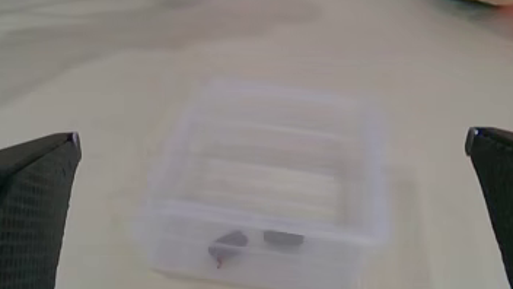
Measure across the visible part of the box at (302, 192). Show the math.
True size ≈ 11.2 cm
Endpoints: (158, 168), (386, 206)
Size in pixels = √((386 - 158)² + (206 - 168)²) = 231 px
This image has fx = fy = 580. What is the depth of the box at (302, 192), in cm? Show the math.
Distance from the camera = focal length · true size / size in pixels = 580 · 11.2 / 231 = 28.1 cm
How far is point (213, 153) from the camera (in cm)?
32.7
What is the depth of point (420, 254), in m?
0.276
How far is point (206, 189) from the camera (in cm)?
30.5
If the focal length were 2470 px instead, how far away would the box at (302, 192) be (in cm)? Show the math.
Distance from the camera = focal length · true size / size in pixels = 2470 · 11.2 / 231 = 119.8 cm
